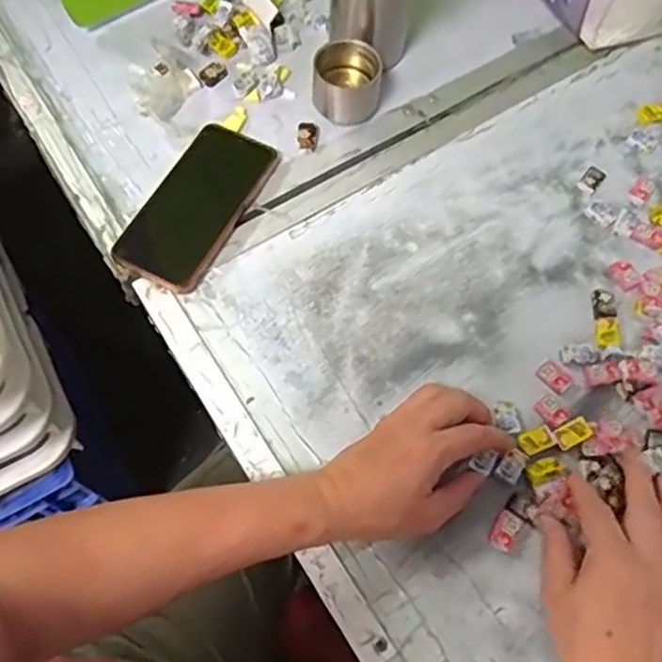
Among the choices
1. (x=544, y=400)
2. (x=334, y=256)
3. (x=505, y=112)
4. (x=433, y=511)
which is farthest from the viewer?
(x=505, y=112)

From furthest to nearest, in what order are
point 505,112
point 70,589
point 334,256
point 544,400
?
point 505,112 → point 334,256 → point 544,400 → point 70,589

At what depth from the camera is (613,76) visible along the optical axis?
67.8 cm

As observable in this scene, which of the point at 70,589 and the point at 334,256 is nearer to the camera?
the point at 70,589

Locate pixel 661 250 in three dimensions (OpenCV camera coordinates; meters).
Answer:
(0.290, -0.070, 0.589)

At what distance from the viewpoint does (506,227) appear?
604mm

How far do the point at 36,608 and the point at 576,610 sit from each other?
12.24 inches

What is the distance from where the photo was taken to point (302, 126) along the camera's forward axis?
635mm

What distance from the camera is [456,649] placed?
0.463 m

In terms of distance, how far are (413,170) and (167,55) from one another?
10.40 inches

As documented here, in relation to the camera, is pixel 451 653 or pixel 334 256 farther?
pixel 334 256

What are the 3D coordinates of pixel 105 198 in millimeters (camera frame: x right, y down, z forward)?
(-202, -119, 603)

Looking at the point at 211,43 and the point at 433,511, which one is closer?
the point at 433,511

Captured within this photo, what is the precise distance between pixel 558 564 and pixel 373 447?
142 mm

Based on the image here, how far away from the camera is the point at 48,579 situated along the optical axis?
0.356 m

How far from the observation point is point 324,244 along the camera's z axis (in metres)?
0.594

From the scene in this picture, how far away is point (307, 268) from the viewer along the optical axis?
0.584 meters

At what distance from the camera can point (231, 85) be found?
2.136ft

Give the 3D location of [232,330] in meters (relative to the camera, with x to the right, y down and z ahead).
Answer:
(-0.082, 0.000, 0.557)

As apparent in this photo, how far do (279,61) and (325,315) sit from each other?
0.276 metres

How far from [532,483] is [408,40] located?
447 mm

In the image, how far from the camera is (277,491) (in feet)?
1.492
